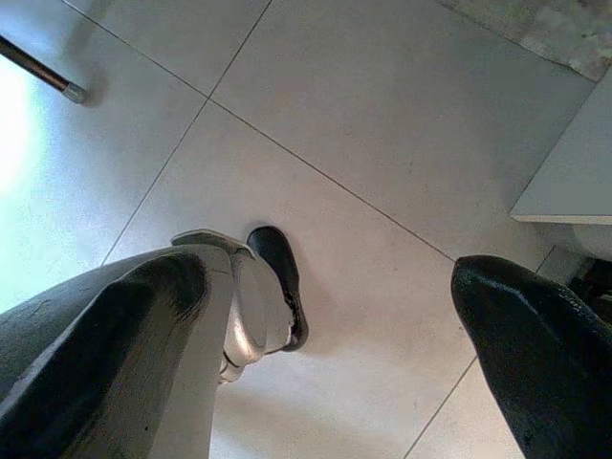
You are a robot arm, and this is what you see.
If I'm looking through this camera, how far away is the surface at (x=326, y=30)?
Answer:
0.597 m
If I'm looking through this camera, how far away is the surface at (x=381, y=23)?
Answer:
0.591 m
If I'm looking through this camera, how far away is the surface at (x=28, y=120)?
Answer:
0.626 m
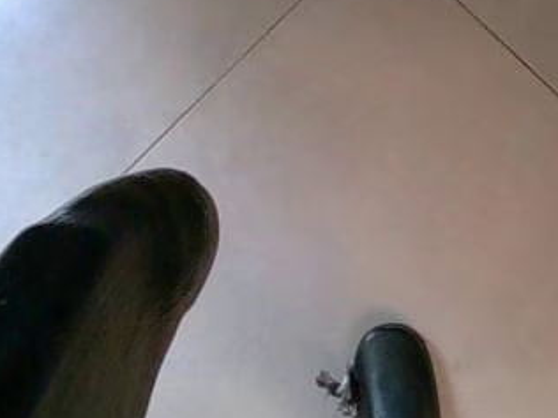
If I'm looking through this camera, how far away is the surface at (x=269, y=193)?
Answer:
0.675 m
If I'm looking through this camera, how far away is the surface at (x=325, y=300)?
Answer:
0.664 m
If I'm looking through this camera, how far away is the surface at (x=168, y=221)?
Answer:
0.091 m
